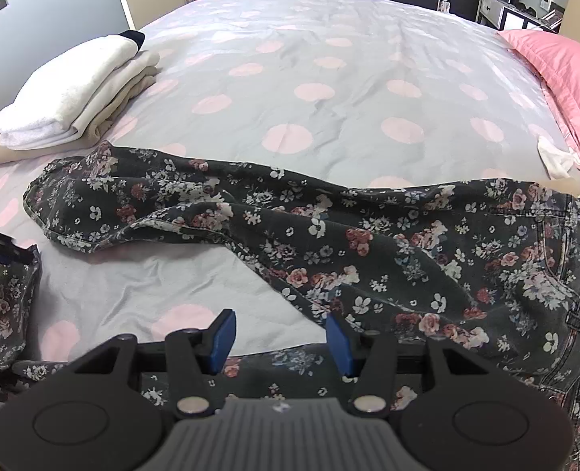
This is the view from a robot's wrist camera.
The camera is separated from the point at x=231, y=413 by 5.2 cm.
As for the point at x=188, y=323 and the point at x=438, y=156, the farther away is the point at x=438, y=156.
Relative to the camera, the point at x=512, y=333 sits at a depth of 21.0 cm.
